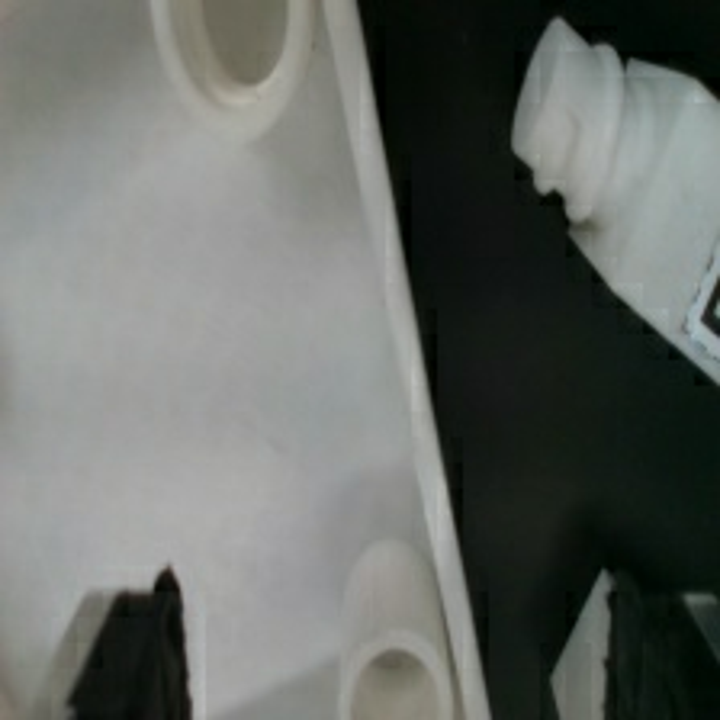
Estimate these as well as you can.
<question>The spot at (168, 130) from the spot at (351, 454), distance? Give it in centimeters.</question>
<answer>7.3 centimeters.</answer>
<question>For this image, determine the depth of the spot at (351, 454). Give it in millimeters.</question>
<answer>156 millimeters.</answer>
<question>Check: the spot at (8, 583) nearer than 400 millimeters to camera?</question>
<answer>Yep.</answer>
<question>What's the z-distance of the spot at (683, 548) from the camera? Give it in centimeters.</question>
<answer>17.0 centimeters.</answer>
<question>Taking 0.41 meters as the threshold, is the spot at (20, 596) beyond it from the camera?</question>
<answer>Nope.</answer>
